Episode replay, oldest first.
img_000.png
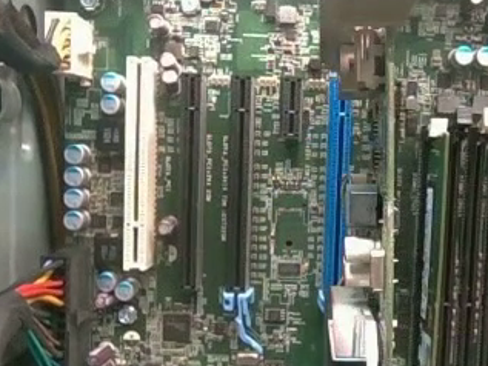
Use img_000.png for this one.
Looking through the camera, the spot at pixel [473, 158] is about 246 mm away.
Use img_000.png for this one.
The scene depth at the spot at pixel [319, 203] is 258 mm.
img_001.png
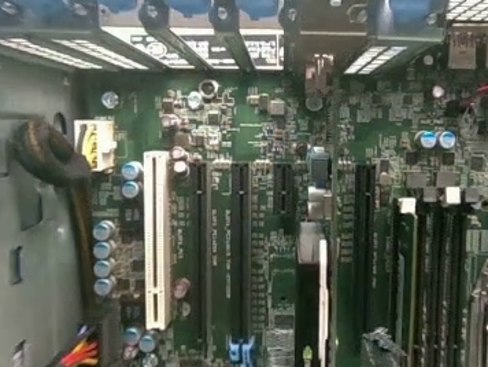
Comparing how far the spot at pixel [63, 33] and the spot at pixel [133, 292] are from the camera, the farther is the spot at pixel [133, 292].
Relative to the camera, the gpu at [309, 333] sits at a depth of 199 mm.
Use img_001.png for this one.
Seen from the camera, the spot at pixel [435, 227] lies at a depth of 261 mm.
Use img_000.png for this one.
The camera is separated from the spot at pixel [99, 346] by 264 mm.
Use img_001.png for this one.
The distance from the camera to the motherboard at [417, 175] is 261 mm.
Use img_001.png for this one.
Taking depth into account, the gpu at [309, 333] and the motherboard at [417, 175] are 105 mm apart.
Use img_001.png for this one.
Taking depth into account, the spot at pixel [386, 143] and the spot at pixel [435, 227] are 49 mm apart.
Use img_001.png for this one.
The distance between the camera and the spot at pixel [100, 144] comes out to 256 mm.
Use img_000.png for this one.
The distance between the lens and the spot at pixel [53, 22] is 241 mm.
